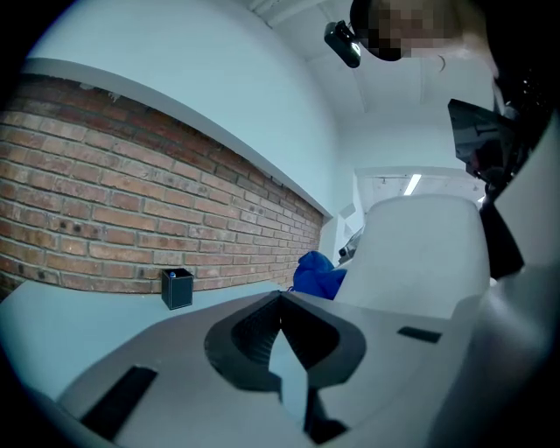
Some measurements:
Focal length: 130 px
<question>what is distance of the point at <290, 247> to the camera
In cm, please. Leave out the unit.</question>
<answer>108.9</answer>
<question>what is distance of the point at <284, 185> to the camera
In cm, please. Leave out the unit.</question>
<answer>97.7</answer>
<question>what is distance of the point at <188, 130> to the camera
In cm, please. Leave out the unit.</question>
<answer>42.2</answer>
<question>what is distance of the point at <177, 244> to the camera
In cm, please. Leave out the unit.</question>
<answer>44.6</answer>
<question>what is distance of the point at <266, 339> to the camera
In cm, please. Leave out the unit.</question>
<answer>8.2</answer>
